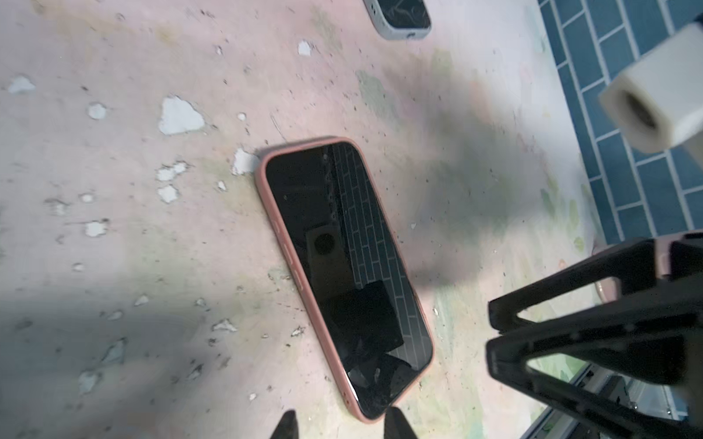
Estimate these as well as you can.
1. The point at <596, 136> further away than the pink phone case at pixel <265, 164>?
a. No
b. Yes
b. Yes
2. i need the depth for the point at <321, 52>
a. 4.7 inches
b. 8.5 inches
b. 8.5 inches
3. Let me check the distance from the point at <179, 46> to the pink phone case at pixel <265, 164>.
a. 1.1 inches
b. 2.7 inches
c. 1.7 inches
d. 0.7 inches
b. 2.7 inches
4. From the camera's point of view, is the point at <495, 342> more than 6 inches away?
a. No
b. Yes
a. No
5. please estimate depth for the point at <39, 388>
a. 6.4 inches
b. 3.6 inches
b. 3.6 inches
